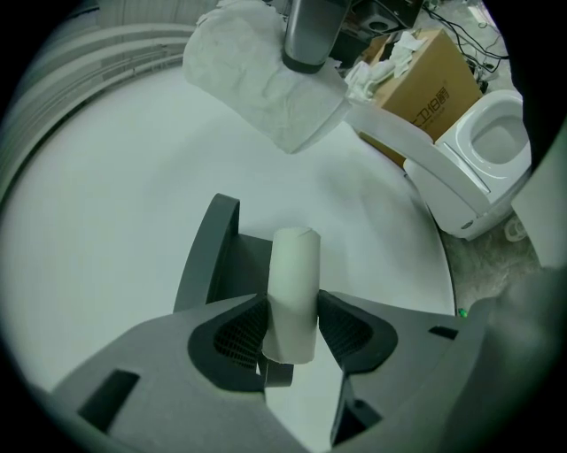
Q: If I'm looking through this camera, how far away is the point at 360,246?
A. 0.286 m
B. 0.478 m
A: A
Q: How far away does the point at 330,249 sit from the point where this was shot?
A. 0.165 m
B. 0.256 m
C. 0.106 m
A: B
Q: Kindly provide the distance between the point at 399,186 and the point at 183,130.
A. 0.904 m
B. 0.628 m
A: A
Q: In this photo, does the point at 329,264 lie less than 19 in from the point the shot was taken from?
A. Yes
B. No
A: A
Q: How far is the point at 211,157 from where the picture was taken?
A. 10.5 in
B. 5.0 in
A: A
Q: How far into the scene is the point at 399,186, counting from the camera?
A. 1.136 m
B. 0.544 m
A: B
